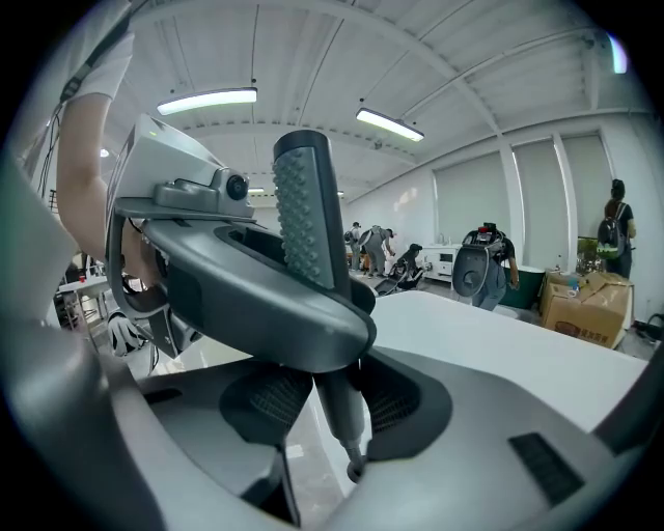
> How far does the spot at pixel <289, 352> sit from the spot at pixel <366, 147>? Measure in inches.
About 156.9 inches, straight-line.
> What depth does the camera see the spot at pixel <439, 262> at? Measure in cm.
Roughly 310.5 centimetres from the viewpoint.
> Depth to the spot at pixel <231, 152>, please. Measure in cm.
Somewhere near 299.6 centimetres.
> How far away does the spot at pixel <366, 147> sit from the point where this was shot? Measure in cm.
I'd estimate 297.2 centimetres.
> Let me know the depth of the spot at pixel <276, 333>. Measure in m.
Somewhere near 0.125 metres.
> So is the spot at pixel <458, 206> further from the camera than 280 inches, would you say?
No
